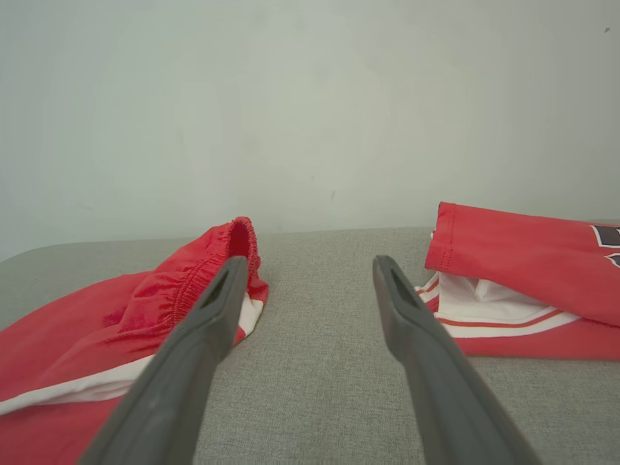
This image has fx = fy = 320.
the spot at (347, 384) camera range = 210 mm.
the spot at (555, 30) camera range = 370 mm.
the spot at (209, 204) camera range = 610 mm.
the spot at (472, 409) camera range = 60 mm.
